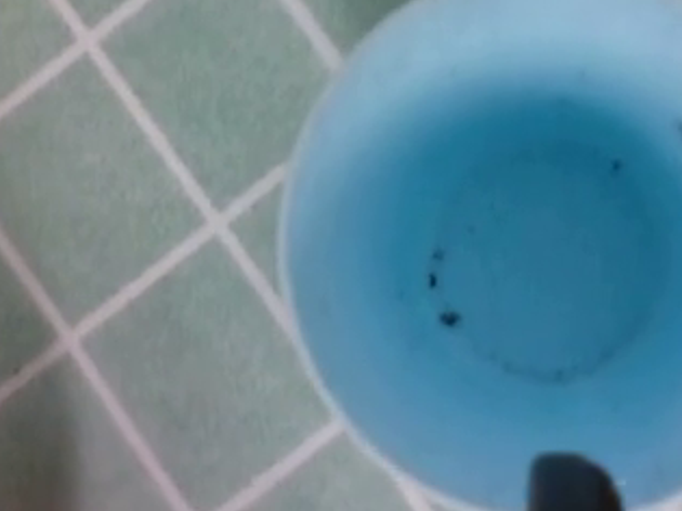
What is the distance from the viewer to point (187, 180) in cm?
29.2

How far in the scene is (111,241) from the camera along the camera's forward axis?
0.293 meters

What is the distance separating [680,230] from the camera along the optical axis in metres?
0.253

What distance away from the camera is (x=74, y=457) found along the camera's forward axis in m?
0.290

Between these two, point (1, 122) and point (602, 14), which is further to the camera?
point (1, 122)

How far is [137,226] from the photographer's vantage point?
11.51 inches

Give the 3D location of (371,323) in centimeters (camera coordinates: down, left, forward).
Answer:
(1.2, -0.5, 22.8)

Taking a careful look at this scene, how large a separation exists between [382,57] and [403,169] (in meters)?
0.043

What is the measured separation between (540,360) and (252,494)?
0.071m

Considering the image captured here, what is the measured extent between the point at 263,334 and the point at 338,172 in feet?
0.274

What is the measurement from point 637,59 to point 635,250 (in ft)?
0.184

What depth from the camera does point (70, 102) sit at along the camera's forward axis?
0.967ft

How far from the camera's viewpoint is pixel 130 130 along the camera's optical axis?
0.962 feet

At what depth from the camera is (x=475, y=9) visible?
0.201 metres

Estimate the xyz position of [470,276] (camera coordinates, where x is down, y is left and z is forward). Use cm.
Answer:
(0.4, -2.7, 26.8)

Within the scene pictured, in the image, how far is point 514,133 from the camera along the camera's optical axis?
10.17 inches

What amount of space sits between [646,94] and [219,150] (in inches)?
4.04

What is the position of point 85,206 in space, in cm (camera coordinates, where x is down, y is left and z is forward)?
(-1.1, 5.7, 29.4)

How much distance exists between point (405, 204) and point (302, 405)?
6.0 centimetres

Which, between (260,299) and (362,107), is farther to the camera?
(260,299)
